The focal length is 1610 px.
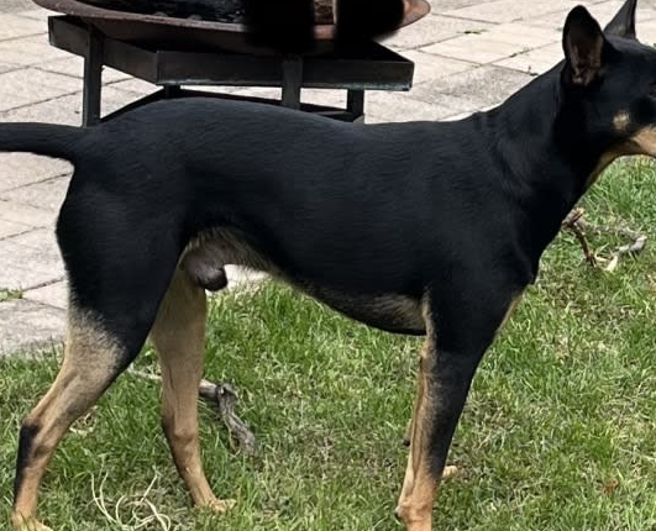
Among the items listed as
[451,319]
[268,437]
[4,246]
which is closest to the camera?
[451,319]

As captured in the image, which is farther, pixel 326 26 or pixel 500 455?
pixel 326 26

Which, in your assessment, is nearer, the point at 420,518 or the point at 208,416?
the point at 420,518

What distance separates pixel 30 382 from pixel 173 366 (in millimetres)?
696

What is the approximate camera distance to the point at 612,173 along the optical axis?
22.8ft

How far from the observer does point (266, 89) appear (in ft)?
27.2

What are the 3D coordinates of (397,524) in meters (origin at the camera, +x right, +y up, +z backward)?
(0.18, -0.68, -4.24)

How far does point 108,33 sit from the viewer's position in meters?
6.70

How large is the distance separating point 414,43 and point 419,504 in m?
5.51

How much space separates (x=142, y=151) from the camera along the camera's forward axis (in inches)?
152

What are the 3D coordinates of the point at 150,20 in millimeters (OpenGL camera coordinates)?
(-688, 948, -6234)

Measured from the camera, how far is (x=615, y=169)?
7.04 meters

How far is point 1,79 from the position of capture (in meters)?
8.15

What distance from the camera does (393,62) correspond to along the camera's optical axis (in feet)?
21.9

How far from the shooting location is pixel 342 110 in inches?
287

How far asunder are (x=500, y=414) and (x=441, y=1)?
19.1 ft

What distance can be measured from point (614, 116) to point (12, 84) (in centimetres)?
474

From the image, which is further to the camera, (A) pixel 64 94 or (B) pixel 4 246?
(A) pixel 64 94

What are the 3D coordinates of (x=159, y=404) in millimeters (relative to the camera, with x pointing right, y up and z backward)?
(-495, -409, -4732)

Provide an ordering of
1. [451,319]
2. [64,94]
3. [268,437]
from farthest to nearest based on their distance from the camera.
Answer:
[64,94] > [268,437] > [451,319]

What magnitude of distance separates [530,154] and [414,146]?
292 mm

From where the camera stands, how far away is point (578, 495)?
4.42 metres

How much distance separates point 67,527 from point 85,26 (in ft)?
10.9
